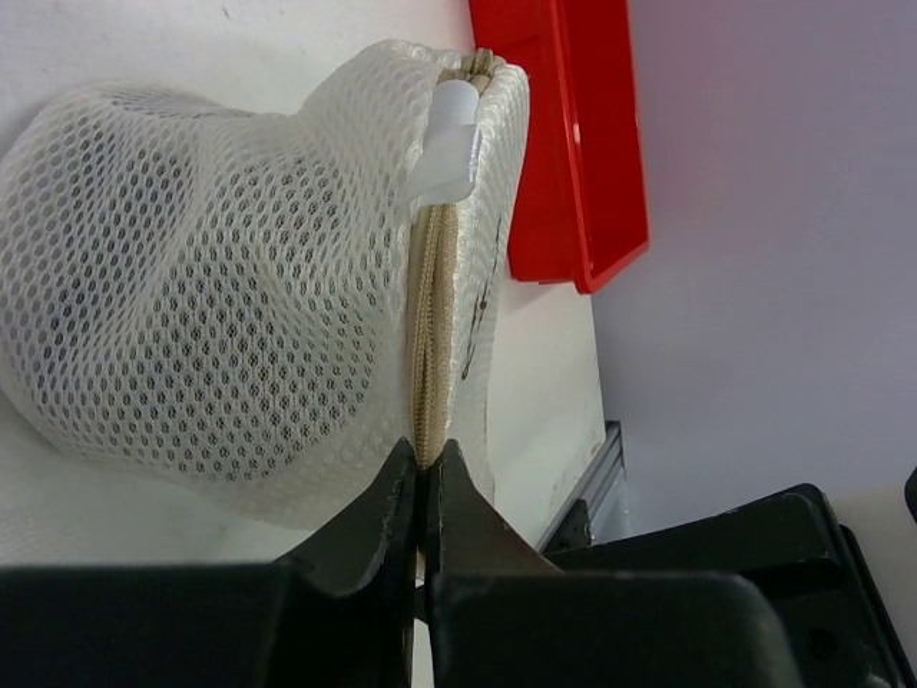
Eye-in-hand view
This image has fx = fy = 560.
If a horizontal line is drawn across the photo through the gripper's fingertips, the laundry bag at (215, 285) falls above it.
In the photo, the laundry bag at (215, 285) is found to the left of the gripper.
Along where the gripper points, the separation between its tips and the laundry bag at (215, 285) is 0.033m.
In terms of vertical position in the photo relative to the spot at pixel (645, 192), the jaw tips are further down.
